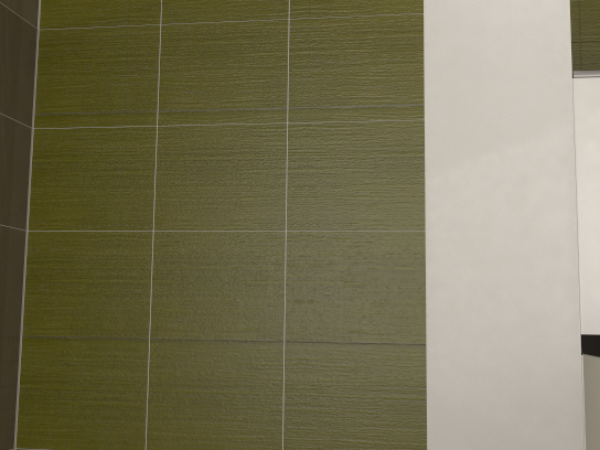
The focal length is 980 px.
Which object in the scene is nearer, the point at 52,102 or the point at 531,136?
the point at 531,136

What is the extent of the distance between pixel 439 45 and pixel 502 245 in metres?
0.78

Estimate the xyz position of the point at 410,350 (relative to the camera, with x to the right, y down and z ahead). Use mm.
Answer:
(399, 451, 3581)

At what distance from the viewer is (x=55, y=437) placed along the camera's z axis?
3757mm

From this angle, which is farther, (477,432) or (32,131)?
(32,131)

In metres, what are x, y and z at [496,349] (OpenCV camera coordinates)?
(0.70, 0.44, 3.54)

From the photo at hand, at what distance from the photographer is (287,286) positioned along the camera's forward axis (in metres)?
3.68

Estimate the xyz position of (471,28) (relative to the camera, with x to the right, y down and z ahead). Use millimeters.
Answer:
(645, -741, 3670)

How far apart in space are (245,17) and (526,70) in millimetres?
1098

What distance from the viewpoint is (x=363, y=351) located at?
3.61m

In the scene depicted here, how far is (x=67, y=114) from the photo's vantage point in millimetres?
3888

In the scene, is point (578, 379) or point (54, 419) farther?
point (54, 419)

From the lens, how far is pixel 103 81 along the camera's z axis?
12.7ft

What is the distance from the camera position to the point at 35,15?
392 centimetres

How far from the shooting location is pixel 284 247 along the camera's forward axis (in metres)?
3.69

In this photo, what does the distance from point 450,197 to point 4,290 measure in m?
1.70

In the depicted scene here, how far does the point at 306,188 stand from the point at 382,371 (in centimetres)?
73

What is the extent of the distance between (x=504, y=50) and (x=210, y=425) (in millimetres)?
1774

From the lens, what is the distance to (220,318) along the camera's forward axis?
3703 mm

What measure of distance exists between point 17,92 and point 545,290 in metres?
2.12

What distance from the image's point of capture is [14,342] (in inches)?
148
